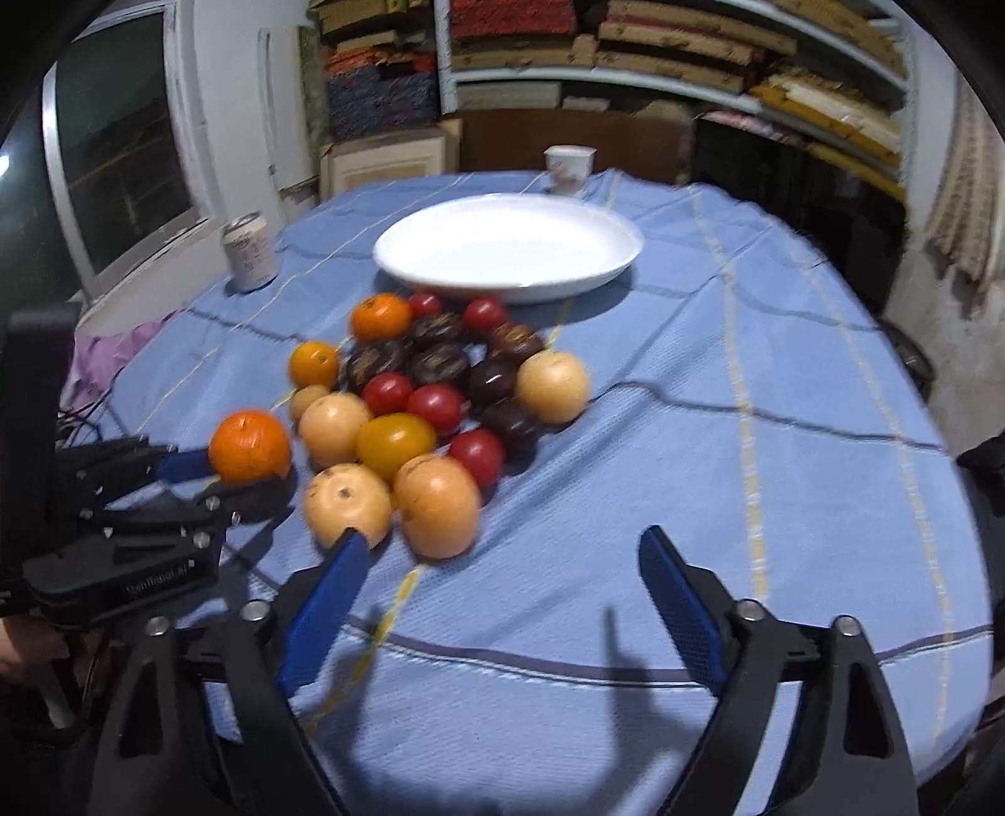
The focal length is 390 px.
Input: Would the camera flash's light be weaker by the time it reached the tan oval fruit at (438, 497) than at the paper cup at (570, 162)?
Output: no
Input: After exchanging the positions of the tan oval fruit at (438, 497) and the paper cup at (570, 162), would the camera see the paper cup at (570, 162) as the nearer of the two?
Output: yes
